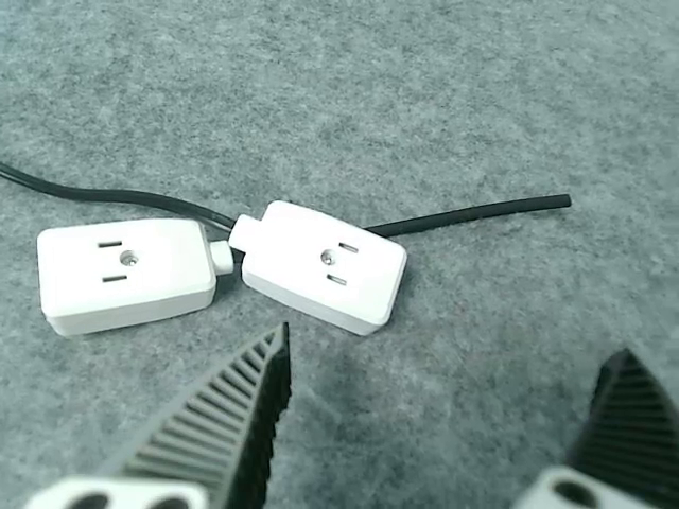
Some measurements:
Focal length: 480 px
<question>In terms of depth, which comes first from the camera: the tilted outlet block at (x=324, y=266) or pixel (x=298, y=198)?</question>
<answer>The tilted outlet block at (x=324, y=266).</answer>
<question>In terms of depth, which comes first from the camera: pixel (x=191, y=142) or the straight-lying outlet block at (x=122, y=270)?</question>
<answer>The straight-lying outlet block at (x=122, y=270).</answer>
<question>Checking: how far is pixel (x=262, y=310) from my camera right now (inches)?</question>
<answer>Approximately 5.9 inches.</answer>
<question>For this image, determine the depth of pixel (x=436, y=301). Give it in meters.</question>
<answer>Approximately 0.156 meters.</answer>
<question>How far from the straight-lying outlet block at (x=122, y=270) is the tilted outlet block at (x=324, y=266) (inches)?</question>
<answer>Approximately 2.2 inches.</answer>
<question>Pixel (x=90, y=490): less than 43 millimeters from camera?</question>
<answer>No.</answer>
